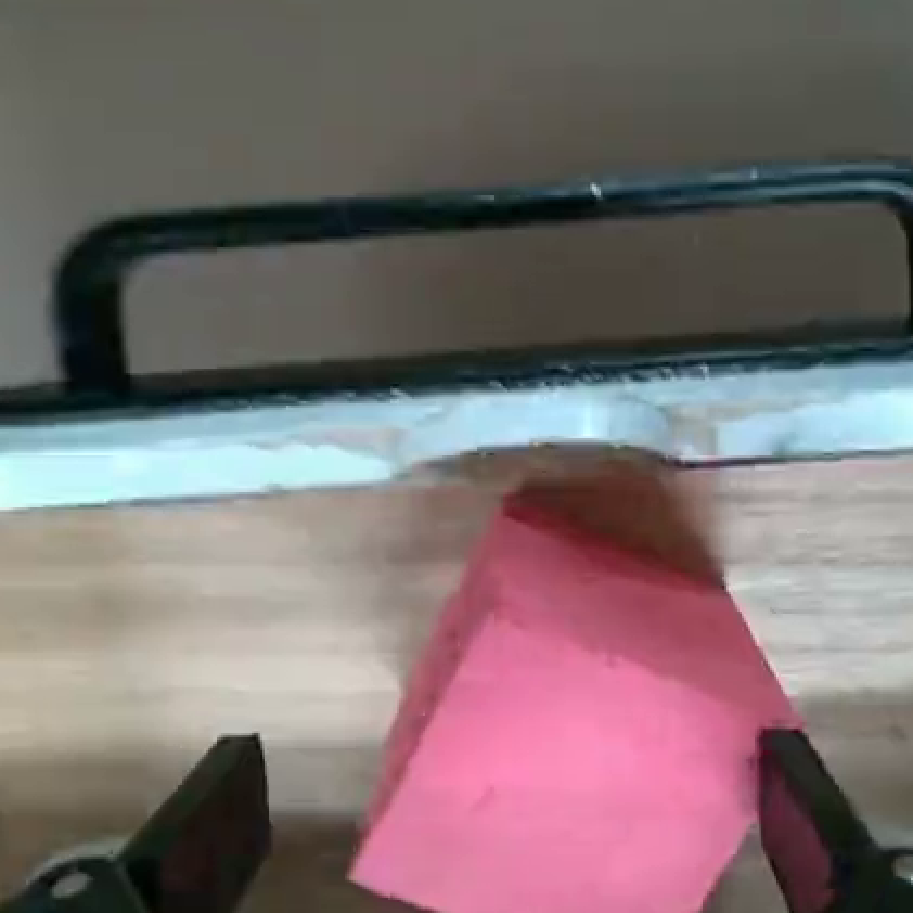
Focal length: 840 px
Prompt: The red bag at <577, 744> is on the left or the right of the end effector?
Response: Right.

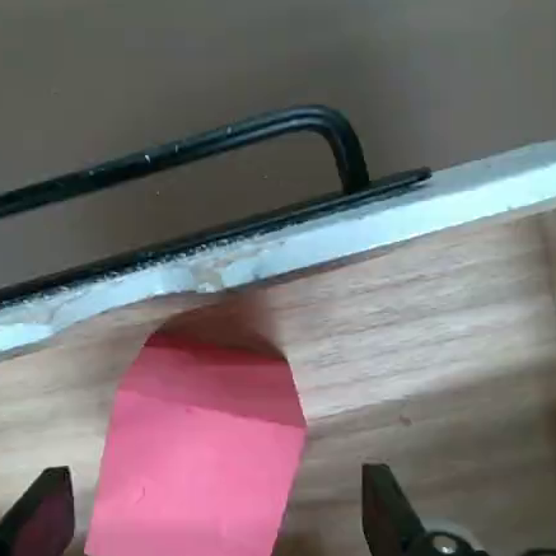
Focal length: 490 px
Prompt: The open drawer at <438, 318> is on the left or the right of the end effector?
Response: Right.

